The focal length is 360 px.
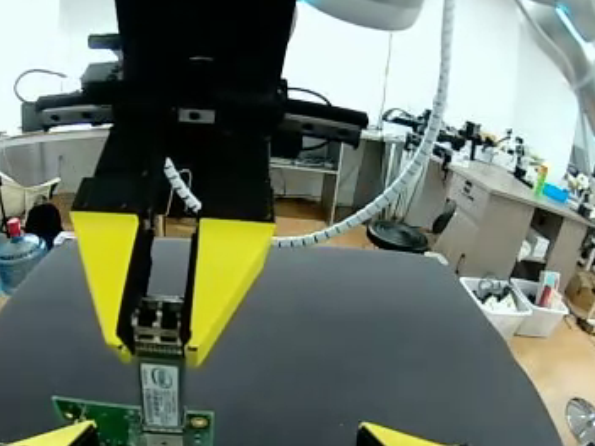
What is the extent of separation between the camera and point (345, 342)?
38.7 cm

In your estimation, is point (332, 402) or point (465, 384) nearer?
point (332, 402)

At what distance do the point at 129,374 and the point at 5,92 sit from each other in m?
2.903

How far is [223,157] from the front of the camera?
13.4 centimetres

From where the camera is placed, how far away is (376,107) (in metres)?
2.783

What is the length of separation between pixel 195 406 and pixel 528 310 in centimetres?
201.7

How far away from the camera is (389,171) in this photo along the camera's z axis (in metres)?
2.545

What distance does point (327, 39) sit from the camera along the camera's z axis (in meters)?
2.562

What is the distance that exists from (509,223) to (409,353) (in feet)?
5.739

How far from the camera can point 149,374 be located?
9.8cm

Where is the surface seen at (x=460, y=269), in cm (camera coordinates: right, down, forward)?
(91.5, 21.1, 182.5)

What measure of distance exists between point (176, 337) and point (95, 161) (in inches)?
120.07

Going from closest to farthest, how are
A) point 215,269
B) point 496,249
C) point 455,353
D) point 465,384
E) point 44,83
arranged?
point 215,269
point 465,384
point 455,353
point 496,249
point 44,83

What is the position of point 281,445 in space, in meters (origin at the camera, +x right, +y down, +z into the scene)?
(-0.007, 0.180, 0.251)

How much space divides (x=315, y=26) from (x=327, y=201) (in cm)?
142.6

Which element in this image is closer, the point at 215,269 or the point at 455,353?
the point at 215,269

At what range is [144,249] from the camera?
4.55 inches

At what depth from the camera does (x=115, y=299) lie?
0.317 ft

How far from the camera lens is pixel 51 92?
2.346 m

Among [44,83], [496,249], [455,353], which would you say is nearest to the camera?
[455,353]

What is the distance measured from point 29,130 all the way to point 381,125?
2.549 m

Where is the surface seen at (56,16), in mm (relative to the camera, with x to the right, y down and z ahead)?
(-1814, -1897, 2113)
